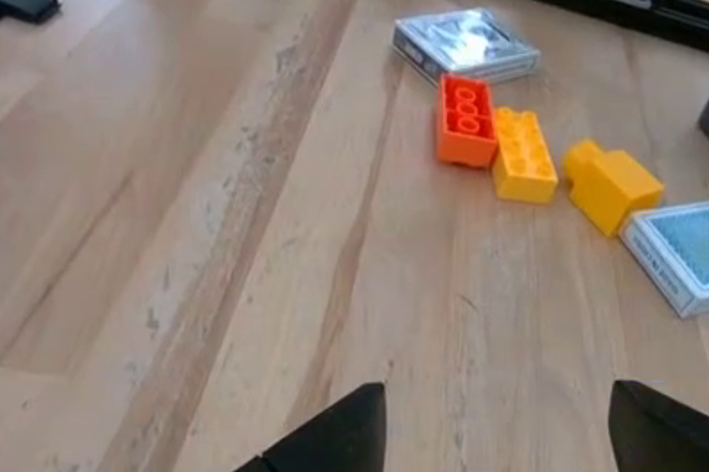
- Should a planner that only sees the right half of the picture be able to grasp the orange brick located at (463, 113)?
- Yes
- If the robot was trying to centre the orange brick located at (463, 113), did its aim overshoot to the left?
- Yes
